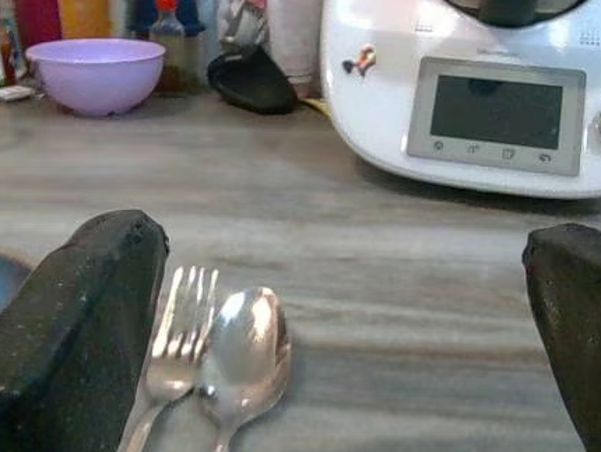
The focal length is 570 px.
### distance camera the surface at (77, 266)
2.9 inches.

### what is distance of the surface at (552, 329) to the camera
3.7 inches.

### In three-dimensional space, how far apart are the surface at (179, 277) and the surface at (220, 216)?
4.0 inches.

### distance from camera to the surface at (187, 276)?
11.6 inches.

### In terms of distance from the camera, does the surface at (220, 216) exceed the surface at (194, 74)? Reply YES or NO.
NO.

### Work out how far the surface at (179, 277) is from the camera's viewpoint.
11.5 inches.

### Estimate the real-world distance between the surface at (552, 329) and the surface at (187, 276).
8.8 inches.

